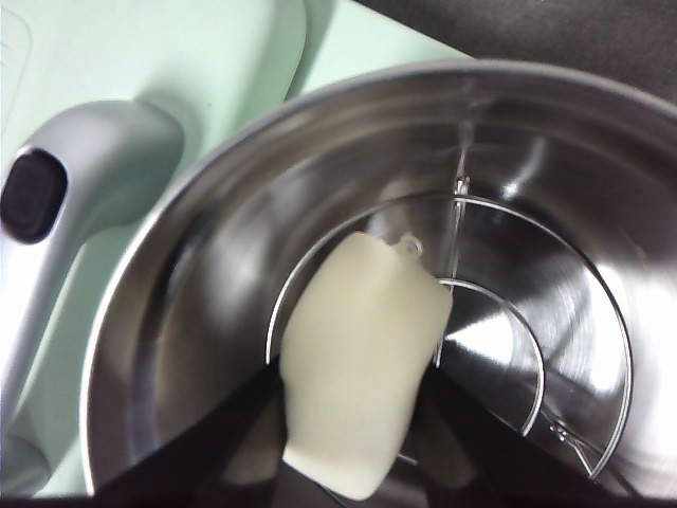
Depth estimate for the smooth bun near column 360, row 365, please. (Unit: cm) approximately 10.4 cm
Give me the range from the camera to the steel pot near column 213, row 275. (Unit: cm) approximately 12.5 cm
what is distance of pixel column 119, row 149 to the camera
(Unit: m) approximately 0.124 m
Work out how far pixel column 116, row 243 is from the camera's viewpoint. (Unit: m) approximately 0.148 m
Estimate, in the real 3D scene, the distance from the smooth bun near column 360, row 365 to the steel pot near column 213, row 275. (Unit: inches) approximately 1.9 in
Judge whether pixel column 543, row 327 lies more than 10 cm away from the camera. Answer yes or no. yes
